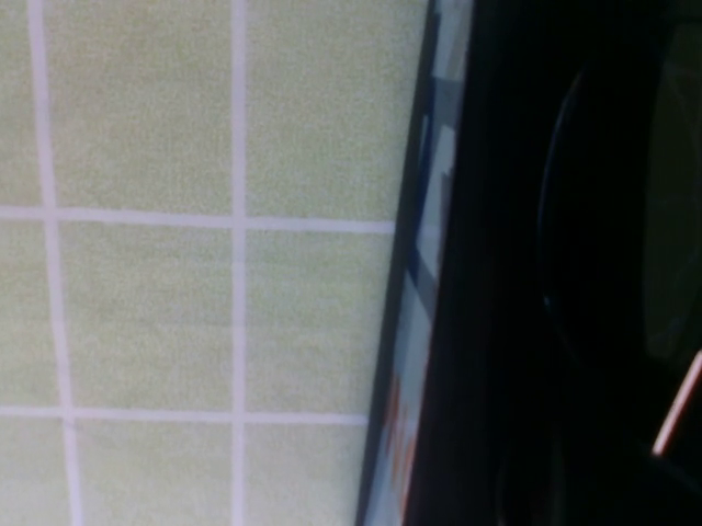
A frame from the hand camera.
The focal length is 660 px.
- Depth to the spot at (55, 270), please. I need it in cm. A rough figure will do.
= 15
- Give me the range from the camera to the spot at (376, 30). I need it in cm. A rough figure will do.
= 13
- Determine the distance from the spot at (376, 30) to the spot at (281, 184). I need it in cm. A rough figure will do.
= 4
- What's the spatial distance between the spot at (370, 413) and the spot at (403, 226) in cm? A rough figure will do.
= 5
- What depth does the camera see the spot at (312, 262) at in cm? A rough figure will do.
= 15
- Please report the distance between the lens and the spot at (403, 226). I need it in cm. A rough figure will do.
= 15
